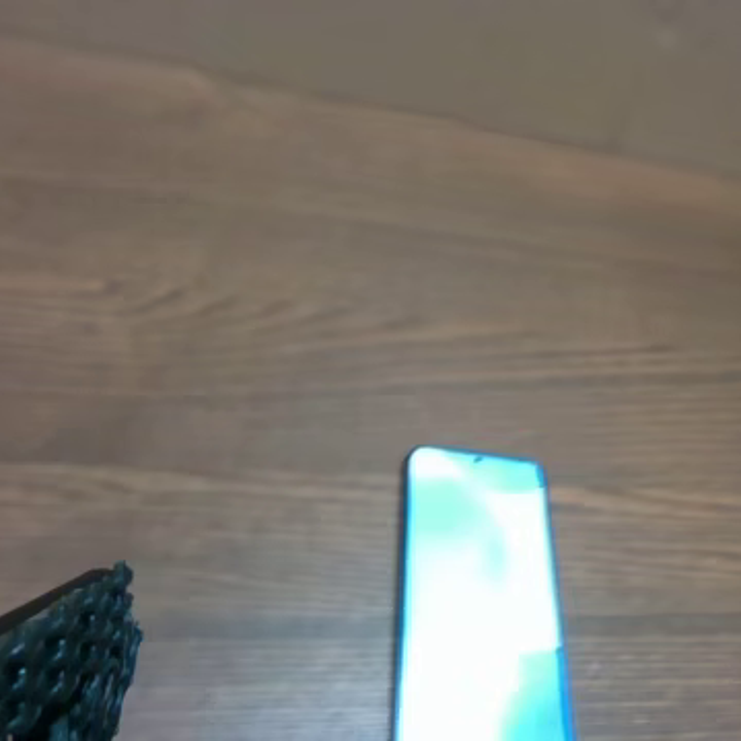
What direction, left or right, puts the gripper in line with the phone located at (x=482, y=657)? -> That's right.
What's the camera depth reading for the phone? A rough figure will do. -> The camera is 29 centimeters from the phone.
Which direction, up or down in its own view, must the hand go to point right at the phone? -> Go down.
